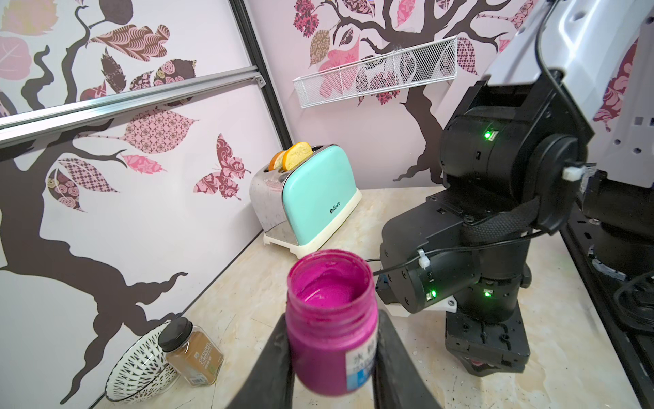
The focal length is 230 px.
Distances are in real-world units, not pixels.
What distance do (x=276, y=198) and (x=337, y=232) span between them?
0.194m

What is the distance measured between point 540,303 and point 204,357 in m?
0.506

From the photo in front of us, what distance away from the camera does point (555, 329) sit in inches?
11.63

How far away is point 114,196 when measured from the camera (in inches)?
18.20

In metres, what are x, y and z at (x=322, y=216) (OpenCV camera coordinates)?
(-0.017, 0.047, 0.567)

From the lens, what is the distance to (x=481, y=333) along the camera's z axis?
217 mm

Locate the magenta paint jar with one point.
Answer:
[331,319]

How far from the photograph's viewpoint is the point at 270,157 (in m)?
0.831

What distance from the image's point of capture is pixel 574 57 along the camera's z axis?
137mm

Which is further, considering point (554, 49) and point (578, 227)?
point (578, 227)

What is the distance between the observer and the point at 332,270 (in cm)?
9.0

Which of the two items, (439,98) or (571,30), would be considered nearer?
(571,30)

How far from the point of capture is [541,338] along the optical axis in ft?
0.955

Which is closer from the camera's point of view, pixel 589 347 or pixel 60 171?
pixel 589 347

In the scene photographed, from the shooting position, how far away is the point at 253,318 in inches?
17.69

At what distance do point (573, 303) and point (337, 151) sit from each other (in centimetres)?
49.6

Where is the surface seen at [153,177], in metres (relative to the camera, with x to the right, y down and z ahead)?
(-0.401, -0.040, 0.520)

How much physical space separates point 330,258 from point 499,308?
0.678 feet
